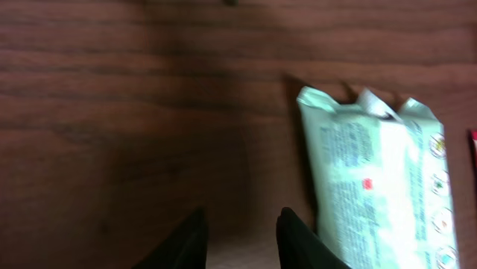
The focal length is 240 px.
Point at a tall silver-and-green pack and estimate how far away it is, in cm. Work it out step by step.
Pixel: (376, 146)
Opposite edges: (314, 185), (447, 169)
Size in pixels = sqrt((447 - 314)^2 + (185 - 169)^2) = 134 px
True size ≈ 7.0 cm
Distance from the camera = focal length * true size / size in pixels = 240 * 7.0 / 134 = 12.5 cm
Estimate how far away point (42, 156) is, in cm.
10.6
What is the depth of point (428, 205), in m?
0.118
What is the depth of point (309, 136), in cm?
12.3
